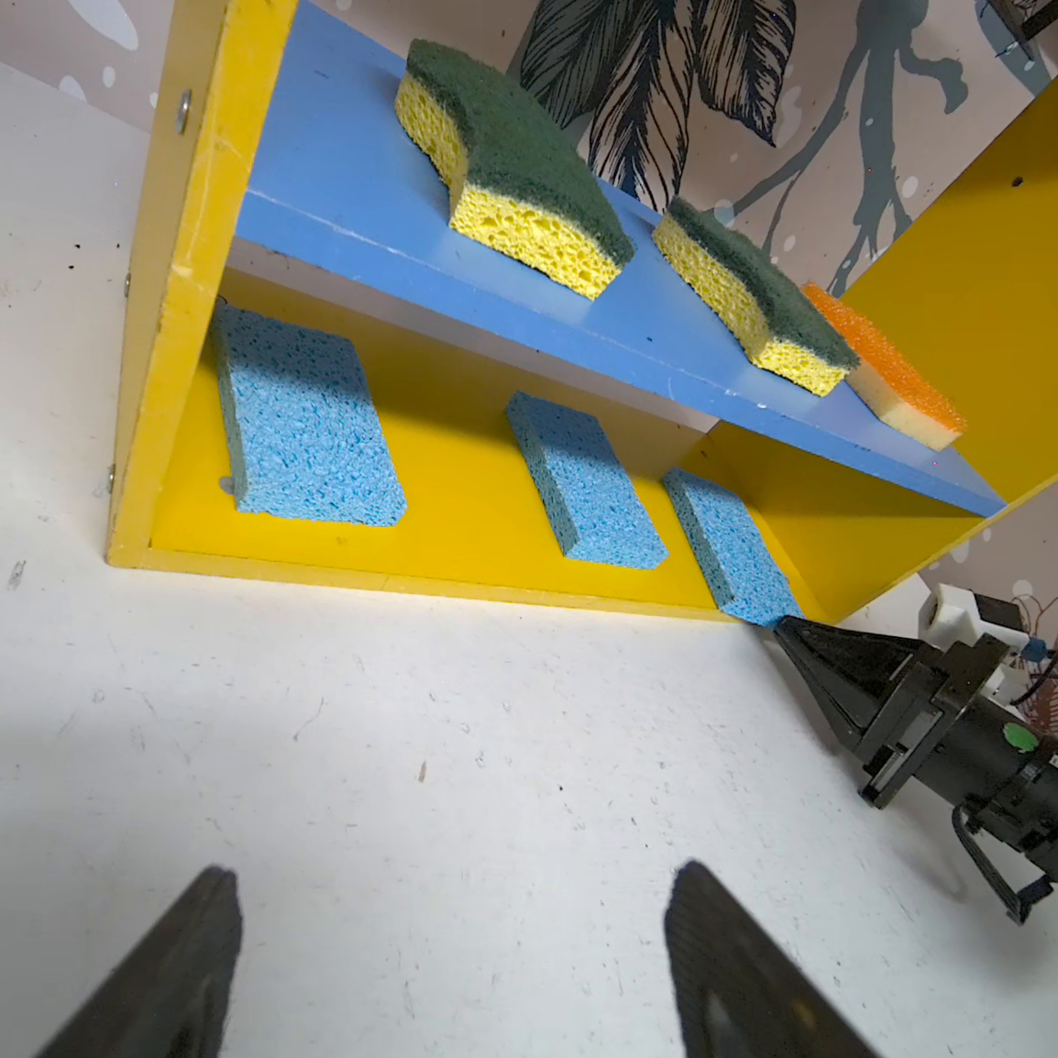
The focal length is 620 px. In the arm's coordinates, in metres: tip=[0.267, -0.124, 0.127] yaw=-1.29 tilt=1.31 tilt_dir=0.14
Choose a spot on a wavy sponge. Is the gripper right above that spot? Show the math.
Wavy sponge: pixel (529, 203)
Spot straight below the gripper: (229, 1041)
Gap right in the image ≈ 0.006 m
Gap up in the image ≈ 0.175 m
Image right, in the arm's axes = (cos(yaw), sin(yaw)) = (cos(-1.29), sin(-1.29)) = (0.277, -0.961)
Image up, in the arm's axes = (-sin(yaw), cos(yaw)) = (0.961, 0.277)
Move = gap right × image right + gap up × image up = 0.006 × (0.277, -0.961) + 0.175 × (0.961, 0.277) = (0.170, 0.043) m
Target = tip + move = (0.267, -0.124) + (0.170, 0.043) = (0.437, -0.081) m
Length of the move = √(0.170² + 0.043²) = 0.175 m
Lined up (within 0.02 m)? 0.175 ≥ 0.02, so no
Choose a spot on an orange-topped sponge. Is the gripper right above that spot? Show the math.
Orange-topped sponge: pixel (908, 402)
Spot straight below the gripper: (229, 1041)
Gap right in the image ≈ 0.275 m
Gap up in the image ≈ 0.268 m
Image right, in the arm's axes = (cos(yaw), sin(yaw)) = (cos(-1.29), sin(-1.29)) = (0.277, -0.961)
Image up, in the arm's axes = (-sin(yaw), cos(yaw)) = (0.961, 0.277)
Move = gap right × image right + gap up × image up = 0.275 × (0.277, -0.961) + 0.268 × (0.961, 0.277) = (0.334, -0.190) m
Target = tip + move = (0.267, -0.124) + (0.334, -0.190) = (0.601, -0.314) m
Length of the move = √(0.334² + (-0.190)²) = 0.384 m
Lined up (within 0.02 m)? 0.384 ≥ 0.02, so no
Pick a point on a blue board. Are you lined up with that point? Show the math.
Blue board: pixel (346, 200)
Spot straight below the gripper: (229, 1041)
Gap right in the image ≈ -0.045 m, after correcting for the viewing angle (in raw pixels, the point is right of the landing spot)
Gap up in the image ≈ 0.149 m
Image right, in the arm's axes = (cos(yaw), sin(yaw)) = (cos(-1.29), sin(-1.29)) = (0.277, -0.961)
Image up, in the arm's axes = (-sin(yaw), cos(yaw)) = (0.961, 0.277)
Move = gap right × image right + gap up × image up = -0.045 × (0.277, -0.961) + 0.149 × (0.961, 0.277) = (0.131, 0.085) m
Target = tip + move = (0.267, -0.124) + (0.131, 0.085) = (0.398, -0.039) m
Length of the move = √(0.131² + 0.085²) = 0.156 m
Lined up (within 0.02 m)? 0.156 ≥ 0.02, so no
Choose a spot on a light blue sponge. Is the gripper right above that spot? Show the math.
Light blue sponge: pixel (309, 452)
Spot straight below the gripper: (229, 1041)
Gap right in the image ≈ -0.021 m, after correcting for the viewing angle (in raw pixels, the point is right of the landing spot)
Gap up in the image ≈ 0.194 m
Image right, in the arm's axes = (cos(yaw), sin(yaw)) = (cos(-1.29), sin(-1.29)) = (0.277, -0.961)
Image up, in the arm's axes = (-sin(yaw), cos(yaw)) = (0.961, 0.277)
Move = gap right × image right + gap up × image up = -0.021 × (0.277, -0.961) + 0.194 × (0.961, 0.277) = (0.181, 0.074) m
Target = tip + move = (0.267, -0.124) + (0.181, 0.074) = (0.448, -0.050) m
Length of the move = √(0.181² + 0.074²) = 0.196 m
Lined up (within 0.02 m)? 0.196 ≥ 0.02, so no
